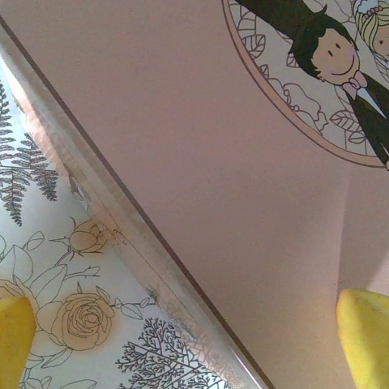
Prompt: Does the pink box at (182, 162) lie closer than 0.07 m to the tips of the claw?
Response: Yes.

